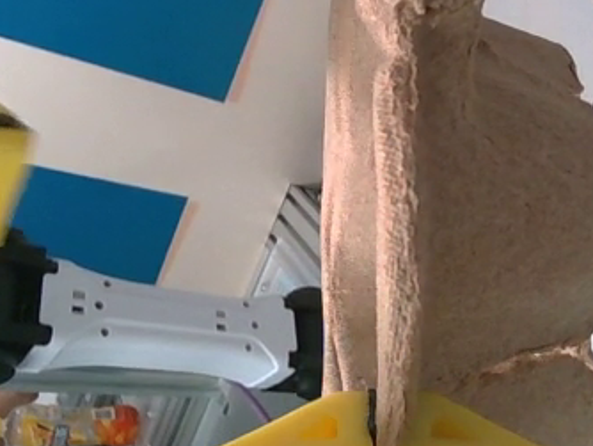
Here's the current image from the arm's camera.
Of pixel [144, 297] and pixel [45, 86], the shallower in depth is pixel [144, 297].
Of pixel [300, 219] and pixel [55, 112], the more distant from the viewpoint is pixel [300, 219].
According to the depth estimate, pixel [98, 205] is 81.6 centimetres from the camera.
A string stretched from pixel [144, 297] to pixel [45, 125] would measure 32.5 centimetres.
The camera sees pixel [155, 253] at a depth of 87.5 centimetres.
